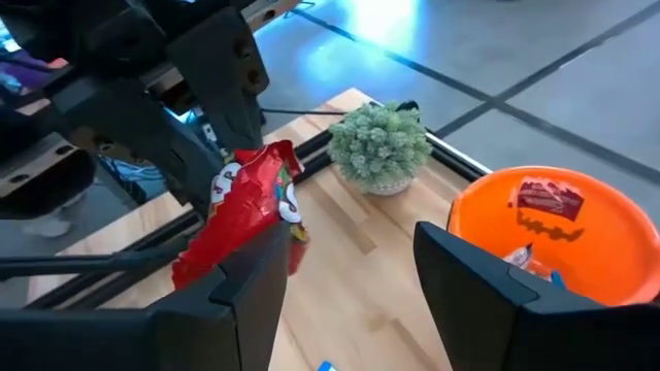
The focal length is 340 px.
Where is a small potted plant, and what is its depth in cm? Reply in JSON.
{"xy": [378, 149], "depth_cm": 46.8}
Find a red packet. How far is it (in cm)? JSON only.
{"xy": [253, 197], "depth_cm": 10.3}
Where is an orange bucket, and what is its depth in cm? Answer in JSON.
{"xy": [549, 207], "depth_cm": 37.4}
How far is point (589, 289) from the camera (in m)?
0.35
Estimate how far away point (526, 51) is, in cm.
222.0
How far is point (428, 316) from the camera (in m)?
0.41
